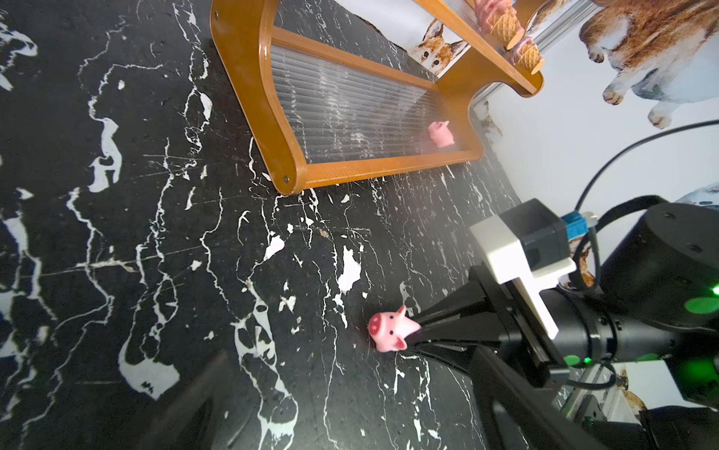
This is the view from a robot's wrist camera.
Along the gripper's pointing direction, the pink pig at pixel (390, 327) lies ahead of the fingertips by 81 mm.
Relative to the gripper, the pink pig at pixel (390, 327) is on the right.
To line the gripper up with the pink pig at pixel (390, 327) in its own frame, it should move 31 mm right and 74 mm down.
